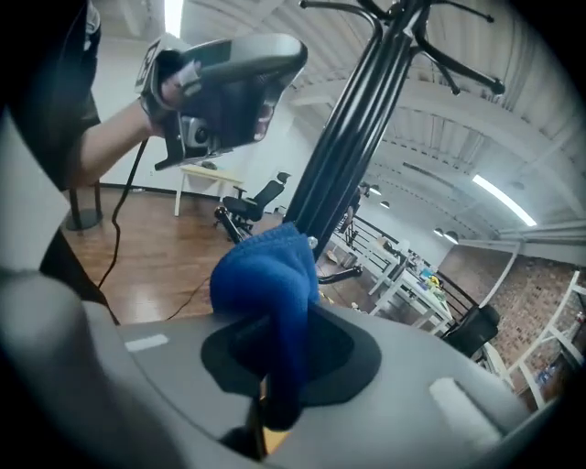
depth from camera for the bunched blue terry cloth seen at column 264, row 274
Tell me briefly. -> Close to 0.08 m.
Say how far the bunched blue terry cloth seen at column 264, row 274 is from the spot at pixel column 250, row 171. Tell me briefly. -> Looks like 3.46 m.
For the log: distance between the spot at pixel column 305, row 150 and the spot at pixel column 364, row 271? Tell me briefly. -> About 3.53 m apart.
